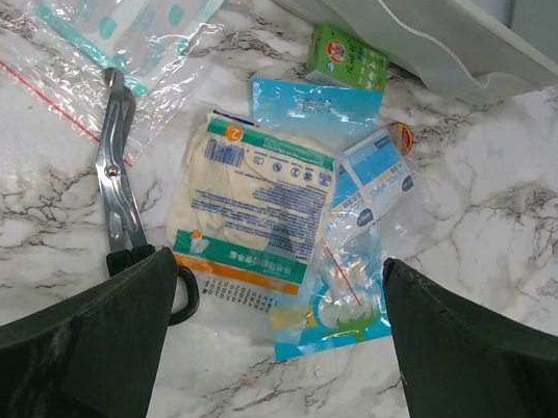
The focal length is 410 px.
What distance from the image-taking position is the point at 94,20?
219 millimetres

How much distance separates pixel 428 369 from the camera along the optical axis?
0.330ft

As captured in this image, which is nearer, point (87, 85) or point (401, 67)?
point (87, 85)

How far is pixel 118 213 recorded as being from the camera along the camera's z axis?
8.80 inches

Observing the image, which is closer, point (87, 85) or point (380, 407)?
point (87, 85)

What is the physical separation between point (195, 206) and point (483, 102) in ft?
0.85

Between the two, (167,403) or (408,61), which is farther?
(408,61)

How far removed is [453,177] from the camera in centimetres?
33.7

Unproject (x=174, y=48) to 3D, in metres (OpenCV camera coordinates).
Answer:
(-0.060, -0.093, 0.238)

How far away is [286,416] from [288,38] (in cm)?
25.1

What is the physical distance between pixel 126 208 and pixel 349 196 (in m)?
0.14

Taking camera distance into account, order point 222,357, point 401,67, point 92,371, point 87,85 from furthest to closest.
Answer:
point 401,67, point 222,357, point 87,85, point 92,371

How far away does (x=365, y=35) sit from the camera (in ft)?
0.89

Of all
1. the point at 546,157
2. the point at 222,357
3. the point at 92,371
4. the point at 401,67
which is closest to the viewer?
the point at 92,371

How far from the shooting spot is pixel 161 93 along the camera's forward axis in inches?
9.31

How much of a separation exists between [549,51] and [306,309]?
0.911 feet

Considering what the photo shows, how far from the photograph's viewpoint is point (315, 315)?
0.26 m

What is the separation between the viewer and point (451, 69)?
0.27m

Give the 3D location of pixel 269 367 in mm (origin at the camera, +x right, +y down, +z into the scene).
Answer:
(-6, 102, 260)

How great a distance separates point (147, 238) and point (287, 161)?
0.302ft

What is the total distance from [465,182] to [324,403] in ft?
0.70

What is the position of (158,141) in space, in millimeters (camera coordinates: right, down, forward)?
(-68, -38, 236)

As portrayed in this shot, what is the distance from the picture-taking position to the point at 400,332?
0.13 meters
